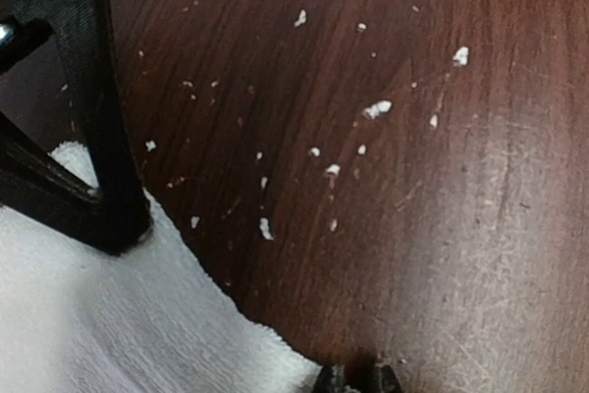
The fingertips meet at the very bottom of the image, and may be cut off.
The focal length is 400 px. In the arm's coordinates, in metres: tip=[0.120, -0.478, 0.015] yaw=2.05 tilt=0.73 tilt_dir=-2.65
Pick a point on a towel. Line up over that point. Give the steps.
Towel: at (91, 349)
Where the gripper would land: (357, 381)
Error right in the picture ≈ -0.073 m
Error up in the picture ≈ 0.002 m
Picture right, in the arm's axes = (cos(yaw), sin(yaw)) = (cos(2.05), sin(2.05)) = (-0.461, 0.887)
Picture up, in the arm's axes = (-sin(yaw), cos(yaw)) = (-0.887, -0.461)
Move = error right × picture right + error up × picture up = -0.073 × (-0.461, 0.887) + 0.002 × (-0.887, -0.461) = (0.032, -0.066) m
Goal = tip + move = (0.120, -0.478) + (0.032, -0.066) = (0.152, -0.544) m
Distance to move = √(0.032² + (-0.066)²) = 0.073 m
Lined up before moving (within 0.02 m)? 0.073 ≥ 0.02, so no
